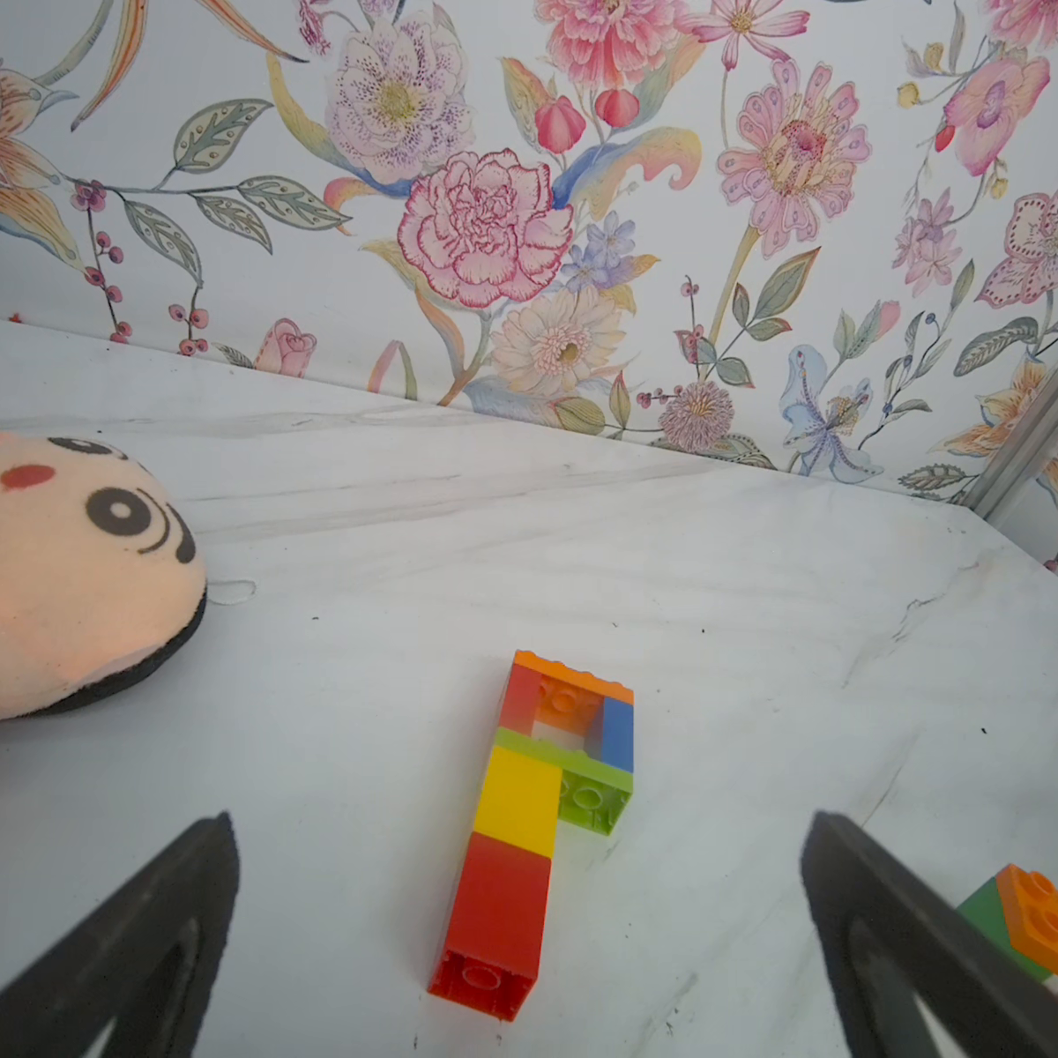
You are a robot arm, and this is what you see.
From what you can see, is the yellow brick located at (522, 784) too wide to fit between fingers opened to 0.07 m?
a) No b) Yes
a) No
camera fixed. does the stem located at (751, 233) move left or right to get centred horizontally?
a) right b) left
b) left
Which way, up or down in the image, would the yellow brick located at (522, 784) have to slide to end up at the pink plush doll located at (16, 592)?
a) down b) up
b) up
